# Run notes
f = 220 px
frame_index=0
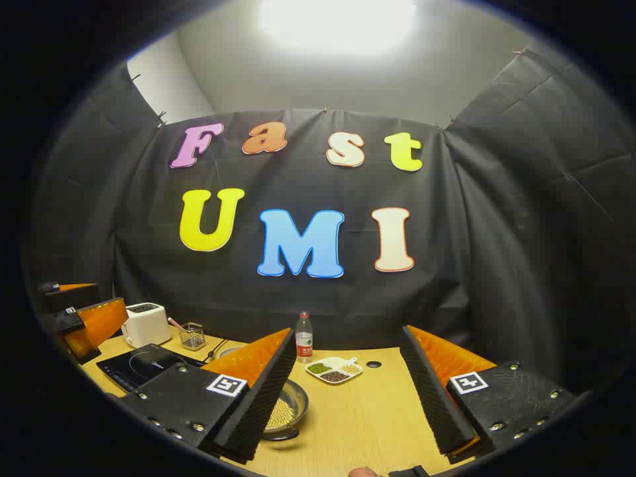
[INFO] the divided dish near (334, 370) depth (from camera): 549mm
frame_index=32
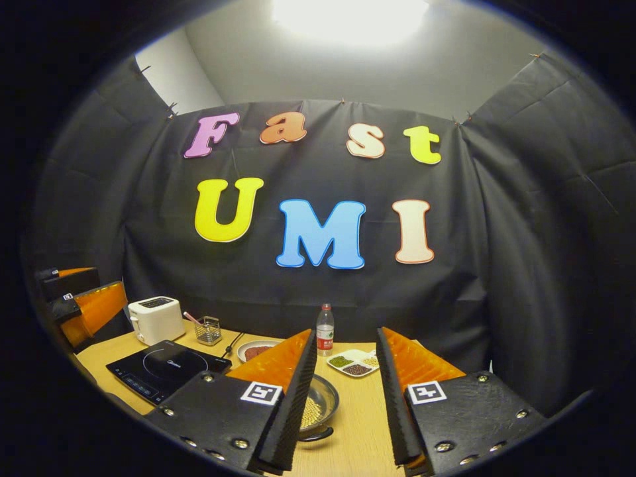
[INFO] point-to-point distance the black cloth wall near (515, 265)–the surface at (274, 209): 937mm
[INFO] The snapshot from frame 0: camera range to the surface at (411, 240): 799mm
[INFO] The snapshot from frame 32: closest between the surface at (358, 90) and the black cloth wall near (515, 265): The black cloth wall near (515, 265)
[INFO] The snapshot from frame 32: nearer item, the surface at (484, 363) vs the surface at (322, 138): The surface at (484, 363)
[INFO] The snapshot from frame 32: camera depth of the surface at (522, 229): 463mm
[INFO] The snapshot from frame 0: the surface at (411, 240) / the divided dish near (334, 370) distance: 628mm
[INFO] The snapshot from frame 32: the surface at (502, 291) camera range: 508mm
